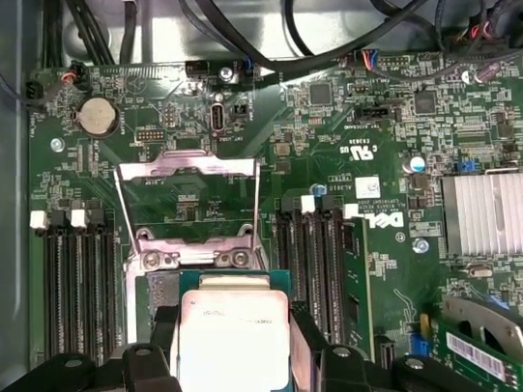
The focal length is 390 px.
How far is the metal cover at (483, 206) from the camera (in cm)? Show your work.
True size ≈ 4.1 cm
Edges: (482, 176), (486, 254)
Apparent size = √((486 - 482)² + (254 - 176)²) = 78 px
Depth = focal length × true size / apparent size = 390 × 4.1 / 78 = 20.5 cm
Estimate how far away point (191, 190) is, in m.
0.21
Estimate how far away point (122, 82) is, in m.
0.21
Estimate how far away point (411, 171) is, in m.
0.21
